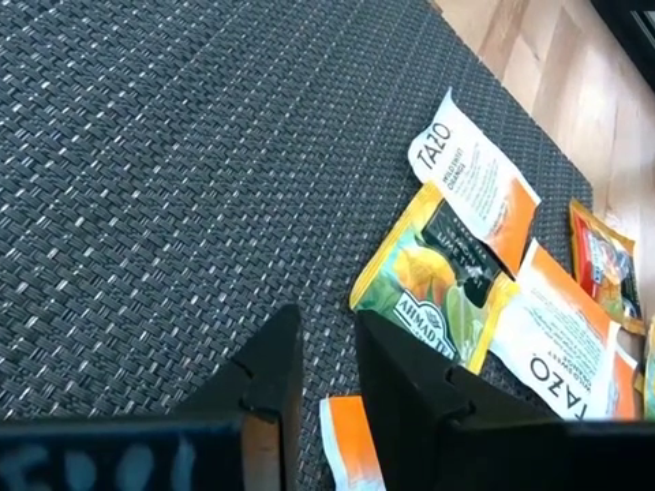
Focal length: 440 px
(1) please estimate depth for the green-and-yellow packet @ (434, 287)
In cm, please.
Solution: Its depth is about 17.2 cm.
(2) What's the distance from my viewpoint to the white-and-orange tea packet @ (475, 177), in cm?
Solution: It's roughly 21.5 cm from the lens.
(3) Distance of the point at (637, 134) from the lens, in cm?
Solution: It's roughly 42.0 cm from the lens.
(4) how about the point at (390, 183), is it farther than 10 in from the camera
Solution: No.
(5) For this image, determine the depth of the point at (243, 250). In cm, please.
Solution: Estimated at 13.2 cm.
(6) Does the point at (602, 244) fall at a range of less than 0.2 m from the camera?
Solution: No.
